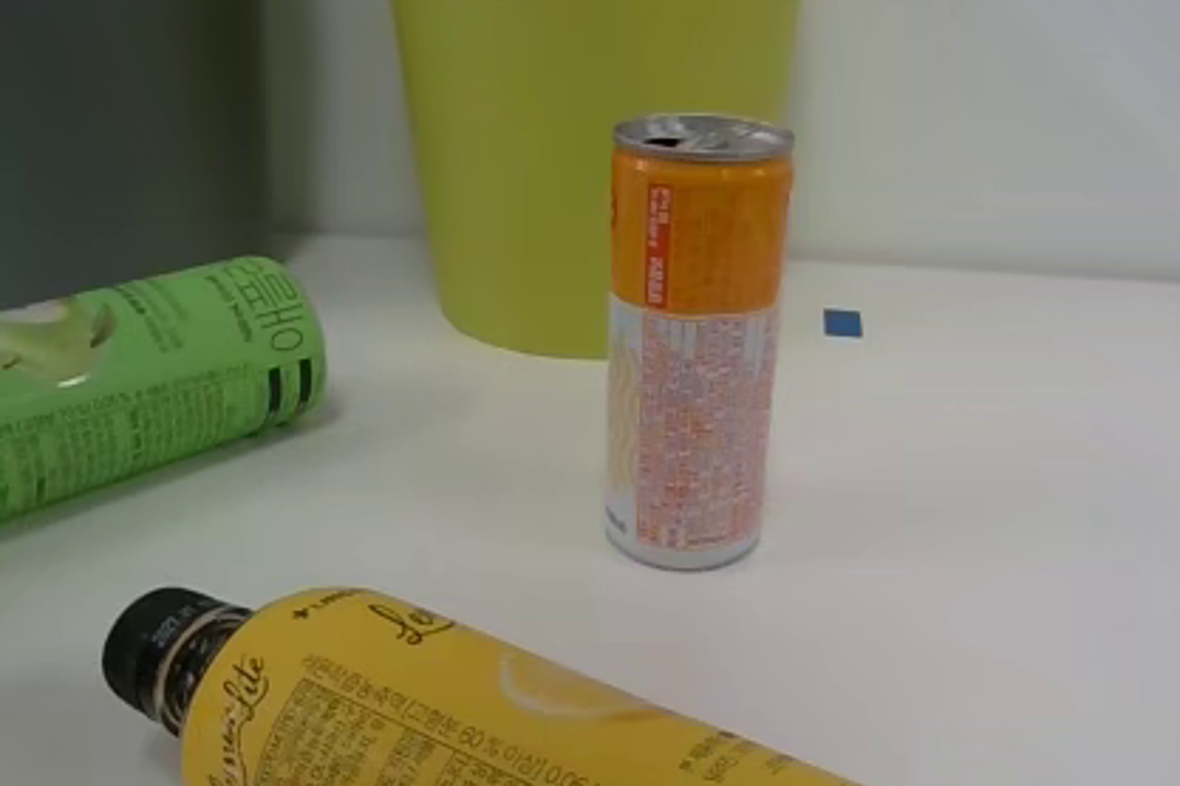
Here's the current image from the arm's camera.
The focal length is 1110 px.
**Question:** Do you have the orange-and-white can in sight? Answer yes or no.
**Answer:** yes

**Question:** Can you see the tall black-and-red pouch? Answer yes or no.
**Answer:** no

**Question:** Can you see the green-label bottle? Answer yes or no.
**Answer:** yes

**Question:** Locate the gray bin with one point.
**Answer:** (123,21)

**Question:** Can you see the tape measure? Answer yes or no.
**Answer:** no

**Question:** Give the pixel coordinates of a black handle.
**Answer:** There isn't a black handle in this view.

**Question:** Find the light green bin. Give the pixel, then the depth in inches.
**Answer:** (590,32), 16.8 inches

